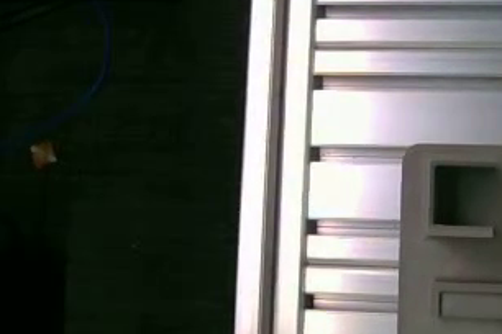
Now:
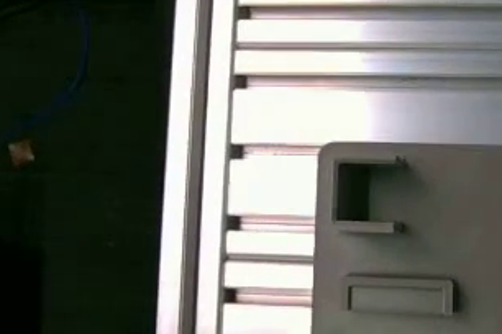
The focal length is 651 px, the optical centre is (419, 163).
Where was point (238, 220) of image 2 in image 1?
[316, 224]
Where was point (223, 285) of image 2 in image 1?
[304, 291]
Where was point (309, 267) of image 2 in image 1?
[393, 273]
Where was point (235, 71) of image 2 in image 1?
[314, 71]
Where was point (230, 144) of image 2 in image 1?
[310, 146]
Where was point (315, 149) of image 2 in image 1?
[400, 152]
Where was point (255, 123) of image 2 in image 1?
[335, 125]
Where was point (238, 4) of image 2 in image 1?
[316, 2]
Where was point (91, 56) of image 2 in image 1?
[113, 57]
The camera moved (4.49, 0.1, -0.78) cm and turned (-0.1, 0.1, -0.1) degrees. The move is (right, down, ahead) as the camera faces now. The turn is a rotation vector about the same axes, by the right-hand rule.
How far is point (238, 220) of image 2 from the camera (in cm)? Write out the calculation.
Match in image 1: (316, 224)
Lens distortion: small
Corrected for the turn = (316, 224) rotated by (0.1, -0.1, 0.1) degrees = (315, 223)
Shift in x = 315 − 238 = 77 px
Pixels from centre = 315 − 419 = -104 px
Depth = (focal length × move right − pixels from centre × move ahead) / shift = (651 × 4.49 − (-104) × (-0.78)) / 77 = (2922.99 − 81.12) / 77 = 2841.87 / 77 = 36.9 cm
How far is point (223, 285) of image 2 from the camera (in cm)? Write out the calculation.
Match in image 1: (304, 291)
Lens distortion: small
Corrected for the turn = (304, 291) rotated by (0.1, -0.1, 0.1) degrees = (303, 290)
Shift in x = 303 − 223 = 80 px
Pixels from centre = 303 − 419 = -116 px
Depth = (focal length × move right − pixels from centre × move ahead) / shift = (651 × 4.49 − (-116) × (-0.78)) / 80 = (2922.99 − 90.48) / 80 = 2832.51 / 80 = 35.4 cm
